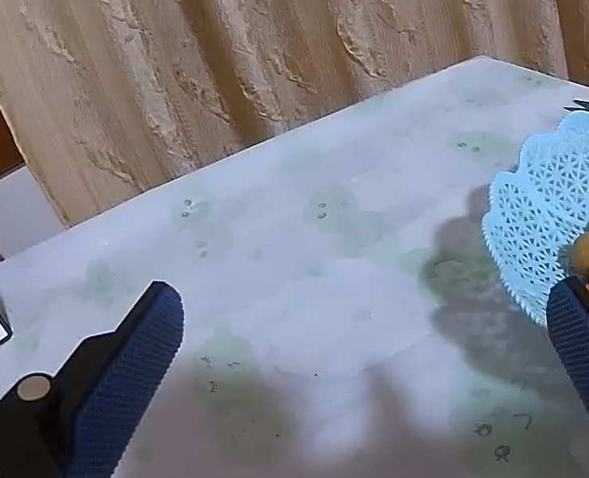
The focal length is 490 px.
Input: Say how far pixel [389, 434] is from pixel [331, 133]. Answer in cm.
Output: Approx. 33.5 cm.
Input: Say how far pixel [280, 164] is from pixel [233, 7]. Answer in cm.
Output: Approx. 24.3 cm.
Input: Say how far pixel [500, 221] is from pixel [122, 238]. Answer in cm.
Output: Approx. 35.9 cm.
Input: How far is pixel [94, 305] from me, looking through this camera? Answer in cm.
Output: Approx. 39.9 cm.
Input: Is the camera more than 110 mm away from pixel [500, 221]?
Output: Yes.
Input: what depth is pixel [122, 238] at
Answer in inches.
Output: Approx. 18.3 in.
